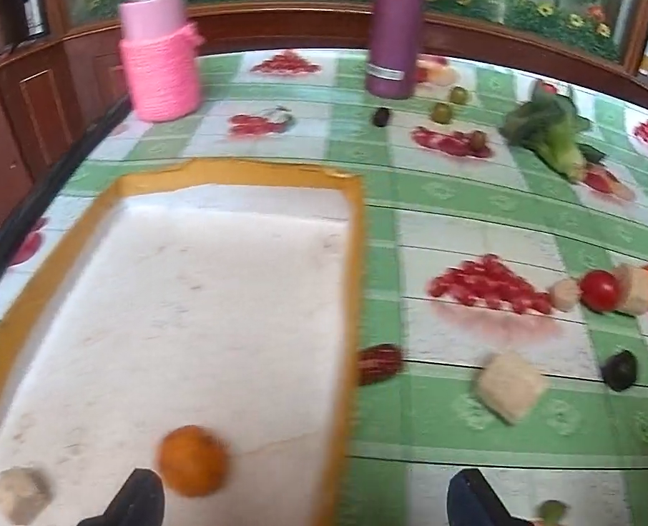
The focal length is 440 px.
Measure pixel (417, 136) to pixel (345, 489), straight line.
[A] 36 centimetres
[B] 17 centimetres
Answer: [A] 36 centimetres
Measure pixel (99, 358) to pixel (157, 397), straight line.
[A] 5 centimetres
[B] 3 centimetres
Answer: [A] 5 centimetres
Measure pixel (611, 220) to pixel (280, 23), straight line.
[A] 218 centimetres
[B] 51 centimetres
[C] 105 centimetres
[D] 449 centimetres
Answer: [C] 105 centimetres
